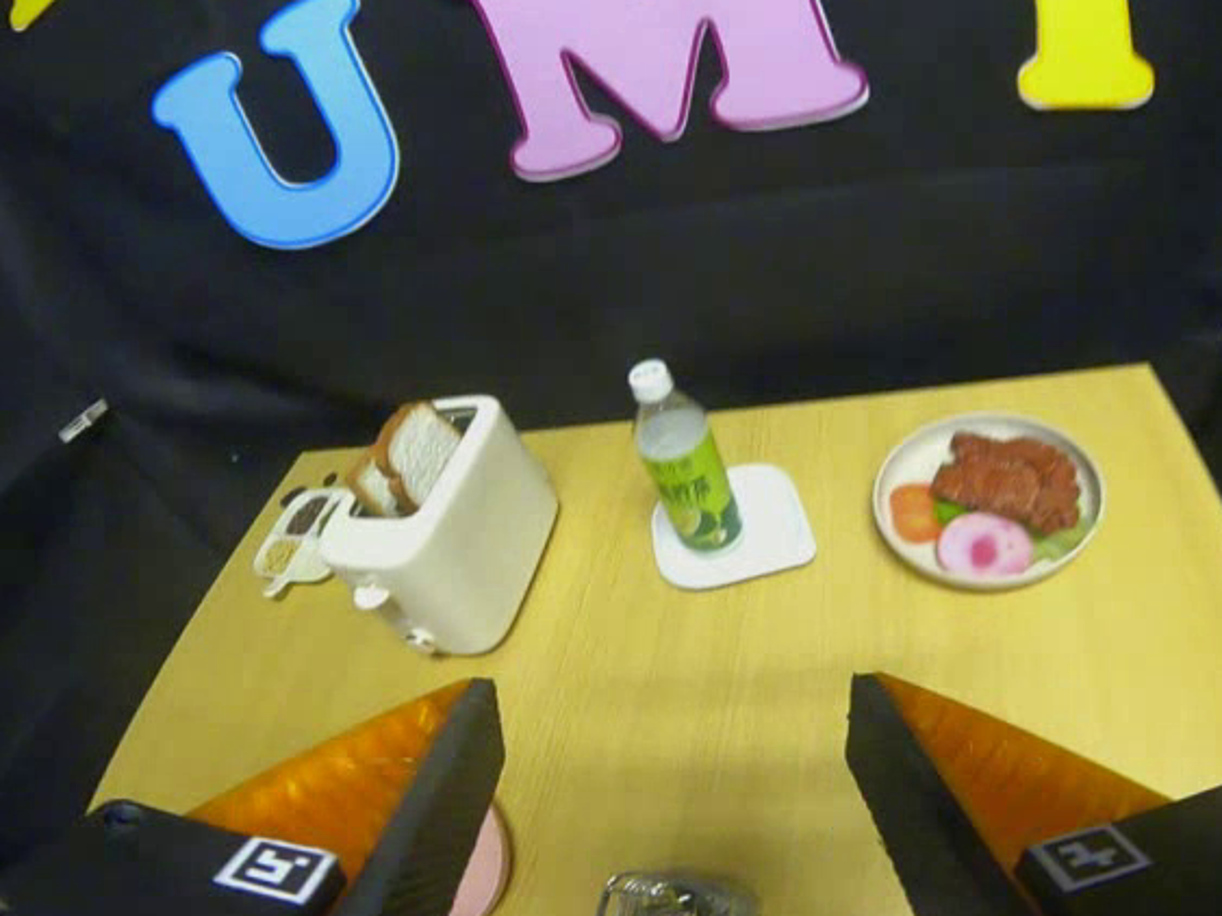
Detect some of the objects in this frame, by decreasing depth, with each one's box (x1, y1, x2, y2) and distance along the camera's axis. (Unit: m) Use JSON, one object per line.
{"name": "white square coaster", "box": [651, 465, 816, 590], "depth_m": 0.615}
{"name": "bread slice", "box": [347, 402, 462, 517], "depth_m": 0.581}
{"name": "plate of food", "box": [873, 412, 1103, 590], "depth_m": 0.552}
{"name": "white toaster", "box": [319, 395, 558, 656], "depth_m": 0.544}
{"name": "green bottle", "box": [629, 358, 740, 551], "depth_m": 0.539}

